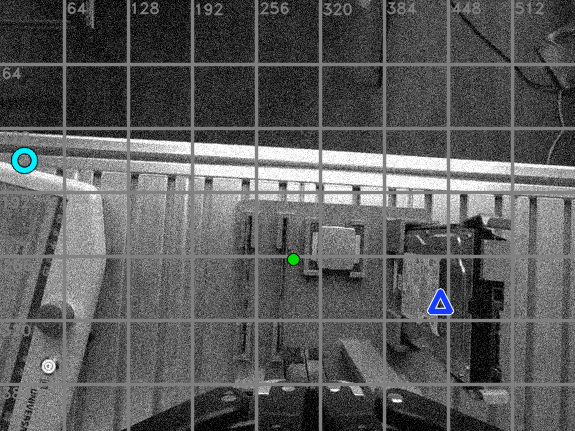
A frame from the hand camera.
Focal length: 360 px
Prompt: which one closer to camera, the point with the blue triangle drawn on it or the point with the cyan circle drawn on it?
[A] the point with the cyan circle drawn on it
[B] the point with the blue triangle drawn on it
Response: [B] the point with the blue triangle drawn on it

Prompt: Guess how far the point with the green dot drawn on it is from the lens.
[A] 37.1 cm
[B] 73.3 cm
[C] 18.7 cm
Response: [A] 37.1 cm

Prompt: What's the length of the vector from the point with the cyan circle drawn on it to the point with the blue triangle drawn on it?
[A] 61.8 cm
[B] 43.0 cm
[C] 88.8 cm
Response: [B] 43.0 cm

